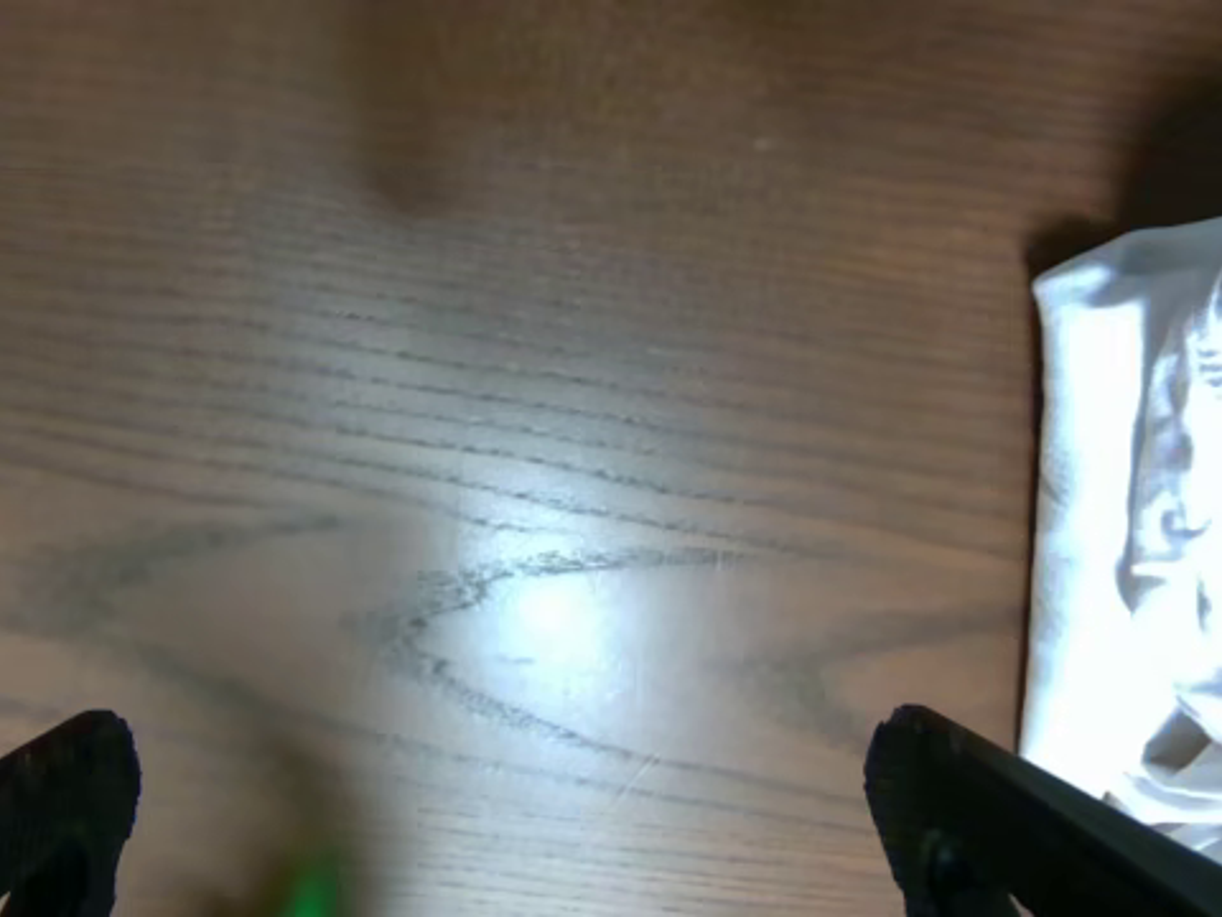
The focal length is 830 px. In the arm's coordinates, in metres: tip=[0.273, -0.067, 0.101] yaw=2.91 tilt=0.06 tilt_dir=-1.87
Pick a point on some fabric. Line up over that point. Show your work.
Fabric: at (1169, 696)
Where the gripper would land: (501, 419)
Offset right in the image ≈ 0.183 m
Offset up in the image ≈ -0.076 m
Image right, in the arm's axes = (cos(yaw), sin(yaw)) = (cos(2.91), sin(2.91)) = (-0.973, 0.230)
Image up, in the arm's axes = (-sin(yaw), cos(yaw)) = (-0.230, -0.973)
Move = offset right × image right + offset up × image up = 0.183 × (-0.973, 0.230) + (-0.076) × (-0.230, -0.973) = (-0.161, 0.116) m
New position = tip + move = (0.273, -0.067) + (-0.161, 0.116) = (0.112, 0.049) m
Length of the move = √((-0.161)² + 0.116²) = 0.198 m
Lined up already (within 0.02 m)? 0.198 ≥ 0.02, so no
